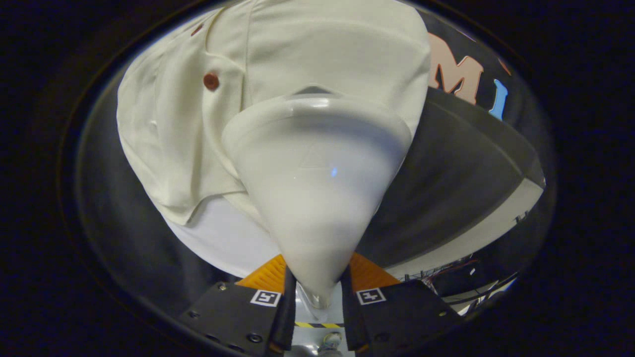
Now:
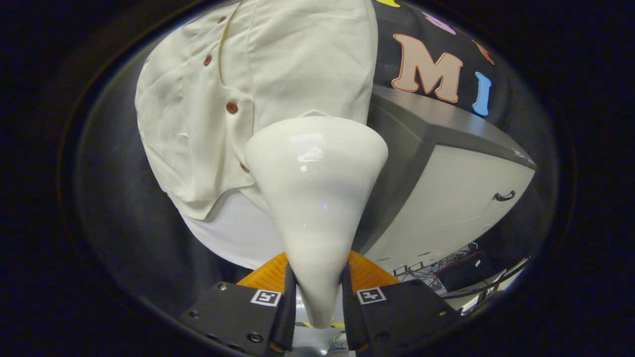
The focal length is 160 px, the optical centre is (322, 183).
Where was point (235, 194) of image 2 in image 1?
[217, 199]
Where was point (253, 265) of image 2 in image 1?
[241, 273]
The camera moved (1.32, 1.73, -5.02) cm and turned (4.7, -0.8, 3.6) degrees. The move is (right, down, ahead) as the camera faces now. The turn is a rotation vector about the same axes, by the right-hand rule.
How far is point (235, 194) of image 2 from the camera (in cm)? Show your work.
Same point in image 1: (217, 199)
Lens distortion: too large to triangulate
Depth by eye ≈ 16.2 cm
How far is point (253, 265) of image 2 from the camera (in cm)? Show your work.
Same point in image 1: (241, 273)
Lens distortion: too large to triangulate
Depth by eye ≈ 21.8 cm
